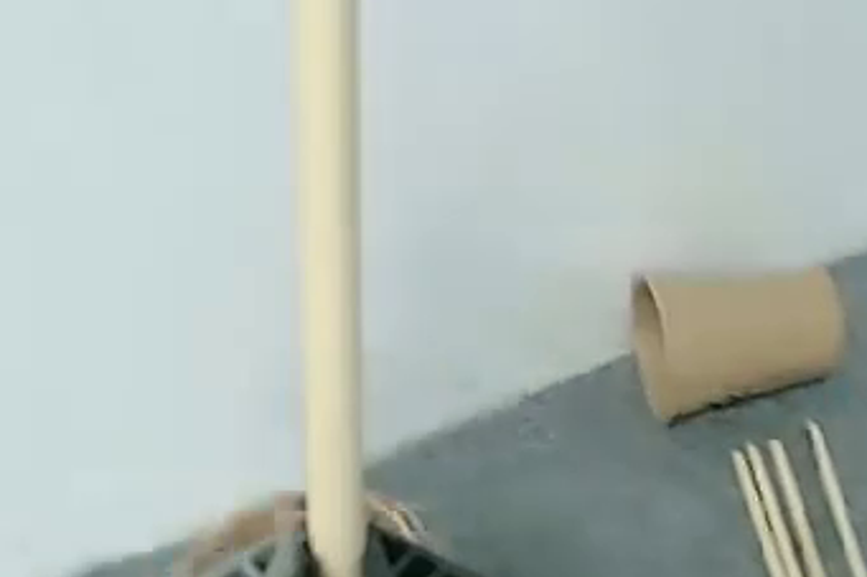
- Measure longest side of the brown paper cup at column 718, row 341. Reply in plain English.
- The object referred to as the brown paper cup at column 718, row 341 is roughly 87 mm long.
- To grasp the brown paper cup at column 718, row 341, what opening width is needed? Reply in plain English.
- The estimated width of the brown paper cup at column 718, row 341 is 51 mm.
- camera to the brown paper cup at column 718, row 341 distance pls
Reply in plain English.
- The brown paper cup at column 718, row 341 lies at roughly 492 mm from the camera.
